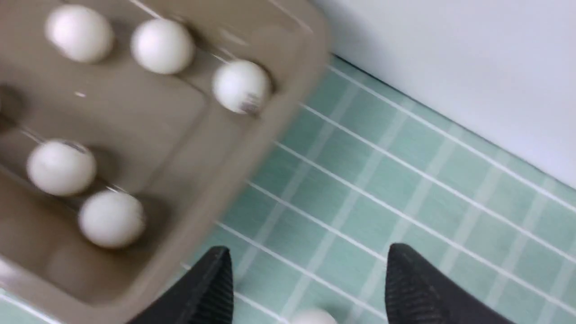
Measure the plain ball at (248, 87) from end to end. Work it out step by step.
Actual size ≈ 4.3 cm
Opposite edges: (213, 87), (271, 87)
Apparent size = 271 − 213 = 58 px
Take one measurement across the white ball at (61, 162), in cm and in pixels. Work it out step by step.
Actual size ≈ 3.8 cm
Opposite edges: (57, 195), (65, 140)
Apparent size = √((65 − 57)² + (195 − 140)²) = 56 px
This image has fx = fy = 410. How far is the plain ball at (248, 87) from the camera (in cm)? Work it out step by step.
Depth = focal length × actual size / apparent size = 410 × 4.3 / 58 = 30.4 cm
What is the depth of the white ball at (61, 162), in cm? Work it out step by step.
Depth = focal length × actual size / apparent size = 410 × 3.8 / 56 = 27.8 cm
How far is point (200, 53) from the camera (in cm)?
33.0
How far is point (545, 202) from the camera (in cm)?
34.7
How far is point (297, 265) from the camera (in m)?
0.317
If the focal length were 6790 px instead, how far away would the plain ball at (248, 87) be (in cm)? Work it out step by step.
Depth = focal length × actual size / apparent size = 6790 × 4.3 / 58 = 503.4 cm
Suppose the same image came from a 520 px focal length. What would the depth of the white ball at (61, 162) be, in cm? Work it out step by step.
Depth = focal length × actual size / apparent size = 520 × 3.8 / 56 = 35.3 cm
